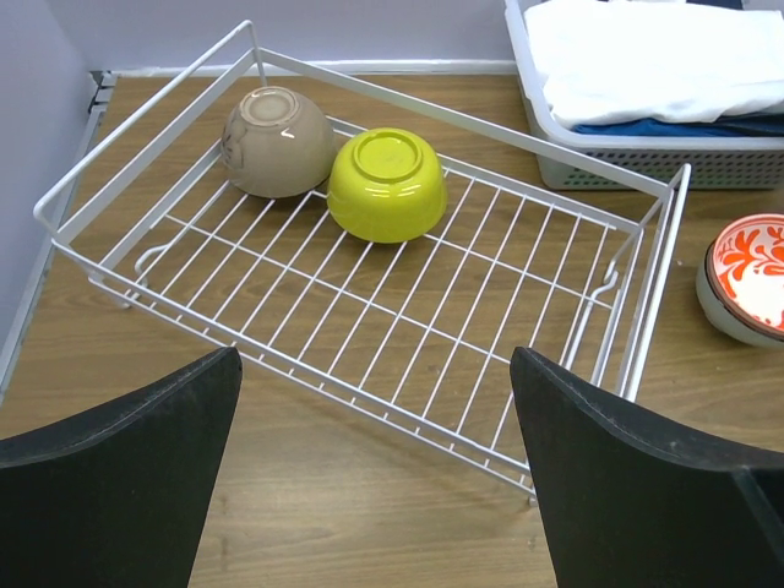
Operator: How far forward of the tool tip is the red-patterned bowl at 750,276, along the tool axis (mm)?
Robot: 212 millimetres
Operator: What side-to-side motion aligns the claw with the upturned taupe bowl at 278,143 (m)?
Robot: left by 0.095 metres
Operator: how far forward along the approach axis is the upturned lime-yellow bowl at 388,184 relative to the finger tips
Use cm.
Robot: 24.7 centimetres
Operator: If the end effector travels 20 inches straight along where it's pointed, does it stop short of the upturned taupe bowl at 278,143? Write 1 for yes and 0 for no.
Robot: 0
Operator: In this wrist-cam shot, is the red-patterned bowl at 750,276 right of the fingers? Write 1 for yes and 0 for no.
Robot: 1
